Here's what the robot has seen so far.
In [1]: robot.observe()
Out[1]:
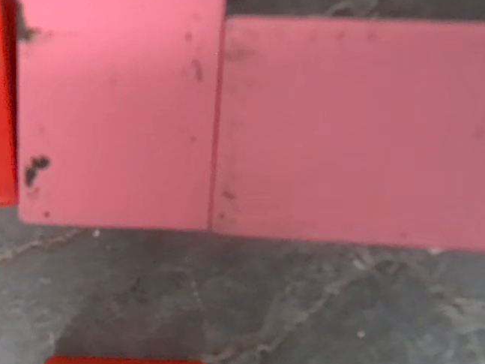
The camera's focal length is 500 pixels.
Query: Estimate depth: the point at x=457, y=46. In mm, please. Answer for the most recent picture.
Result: 78 mm
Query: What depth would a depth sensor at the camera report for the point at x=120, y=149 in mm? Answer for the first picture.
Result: 72 mm
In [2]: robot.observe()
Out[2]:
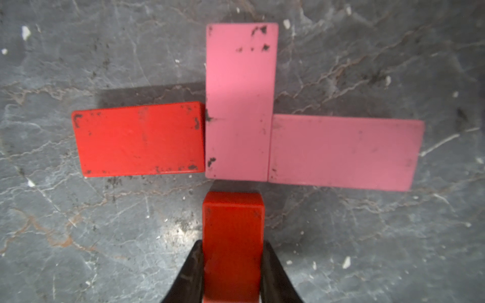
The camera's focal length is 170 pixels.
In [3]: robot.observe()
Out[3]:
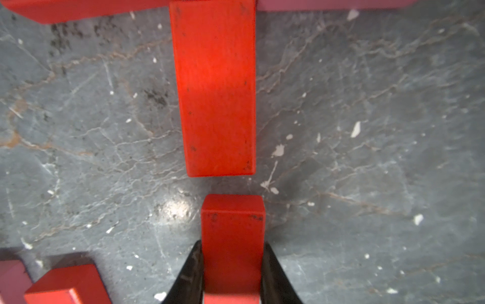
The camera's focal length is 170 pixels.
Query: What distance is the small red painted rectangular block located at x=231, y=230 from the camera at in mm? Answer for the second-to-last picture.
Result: 81 mm
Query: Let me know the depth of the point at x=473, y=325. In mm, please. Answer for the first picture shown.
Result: 98 mm
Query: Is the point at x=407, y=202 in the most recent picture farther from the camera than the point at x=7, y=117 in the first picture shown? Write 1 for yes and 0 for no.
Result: 1
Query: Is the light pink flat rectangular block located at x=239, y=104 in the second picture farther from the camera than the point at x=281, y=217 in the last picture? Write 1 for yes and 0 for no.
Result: 0
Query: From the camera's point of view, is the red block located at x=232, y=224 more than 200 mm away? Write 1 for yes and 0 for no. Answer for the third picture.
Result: 0
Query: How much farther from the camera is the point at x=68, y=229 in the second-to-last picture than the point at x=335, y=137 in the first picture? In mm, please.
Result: 29 mm
